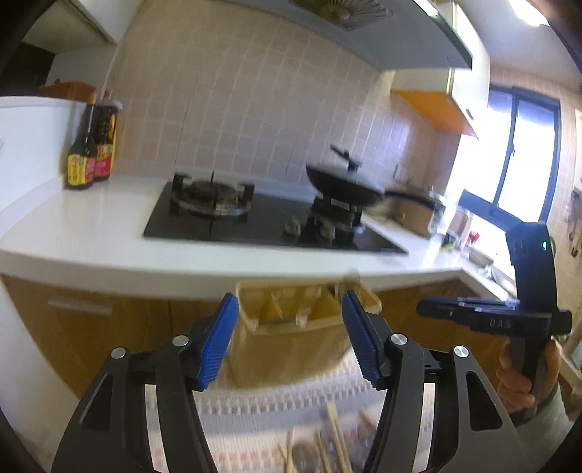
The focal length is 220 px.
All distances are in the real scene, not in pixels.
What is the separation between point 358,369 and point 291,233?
0.315m

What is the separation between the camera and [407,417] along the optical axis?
0.041m

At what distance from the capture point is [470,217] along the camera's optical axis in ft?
3.333

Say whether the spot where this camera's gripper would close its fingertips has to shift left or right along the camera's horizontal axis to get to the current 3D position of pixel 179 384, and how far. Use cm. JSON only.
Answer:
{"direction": "left", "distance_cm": 3.4}

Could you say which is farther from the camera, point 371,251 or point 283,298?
point 371,251

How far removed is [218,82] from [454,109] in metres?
1.075

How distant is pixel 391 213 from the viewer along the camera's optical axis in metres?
1.219

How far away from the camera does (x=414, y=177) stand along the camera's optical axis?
1247 mm

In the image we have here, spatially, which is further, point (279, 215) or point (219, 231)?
point (279, 215)

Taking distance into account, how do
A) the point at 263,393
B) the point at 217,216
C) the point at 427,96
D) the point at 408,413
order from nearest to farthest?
the point at 408,413
the point at 263,393
the point at 217,216
the point at 427,96

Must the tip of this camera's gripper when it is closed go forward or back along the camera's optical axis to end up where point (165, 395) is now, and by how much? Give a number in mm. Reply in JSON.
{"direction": "back", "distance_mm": 83}

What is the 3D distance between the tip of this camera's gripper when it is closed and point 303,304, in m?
0.189

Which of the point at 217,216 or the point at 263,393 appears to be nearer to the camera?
the point at 263,393

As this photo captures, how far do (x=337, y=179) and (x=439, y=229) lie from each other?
92.8 centimetres

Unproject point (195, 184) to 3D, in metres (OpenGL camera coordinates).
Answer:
(-0.256, 0.152, -0.549)

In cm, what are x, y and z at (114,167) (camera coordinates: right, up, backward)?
(-66.2, 27.6, -60.8)

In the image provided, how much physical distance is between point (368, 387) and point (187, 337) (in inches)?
13.87

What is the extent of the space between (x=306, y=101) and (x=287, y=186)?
383 mm

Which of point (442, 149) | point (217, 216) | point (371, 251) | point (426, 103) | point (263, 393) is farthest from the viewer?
point (442, 149)

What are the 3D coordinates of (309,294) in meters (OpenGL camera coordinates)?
(0.026, -0.075, -0.306)

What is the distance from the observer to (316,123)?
2.818ft

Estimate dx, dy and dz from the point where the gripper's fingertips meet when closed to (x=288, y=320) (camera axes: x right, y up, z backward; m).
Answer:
(-0.002, -0.043, -0.083)

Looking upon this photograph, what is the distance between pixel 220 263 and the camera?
0.333 metres

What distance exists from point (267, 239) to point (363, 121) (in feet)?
2.782

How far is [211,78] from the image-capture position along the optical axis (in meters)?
0.614

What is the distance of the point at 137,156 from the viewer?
2.089 feet

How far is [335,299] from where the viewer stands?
1.013 ft
